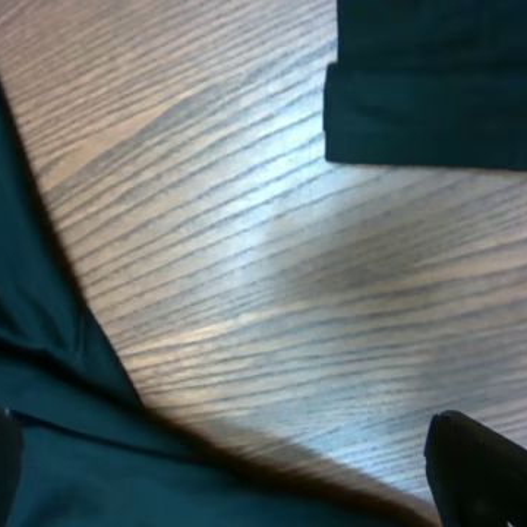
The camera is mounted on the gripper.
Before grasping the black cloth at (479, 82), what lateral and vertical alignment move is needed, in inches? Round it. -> 4 in right and 2 in up to line up with the black cloth at (479, 82).
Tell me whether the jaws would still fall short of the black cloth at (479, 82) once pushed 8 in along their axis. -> Nope
